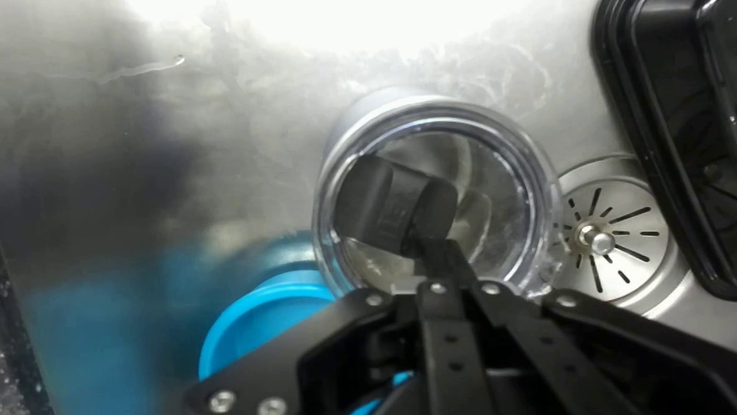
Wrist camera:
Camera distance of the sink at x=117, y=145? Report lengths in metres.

0.229 m.

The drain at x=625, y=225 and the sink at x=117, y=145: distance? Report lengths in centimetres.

29.9 cm.

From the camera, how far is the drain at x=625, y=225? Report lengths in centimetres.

29.1 cm.

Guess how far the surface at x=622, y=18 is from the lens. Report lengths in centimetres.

24.2 cm.

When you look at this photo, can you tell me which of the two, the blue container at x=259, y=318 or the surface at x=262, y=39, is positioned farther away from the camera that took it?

The blue container at x=259, y=318.

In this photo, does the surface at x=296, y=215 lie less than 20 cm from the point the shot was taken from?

No.

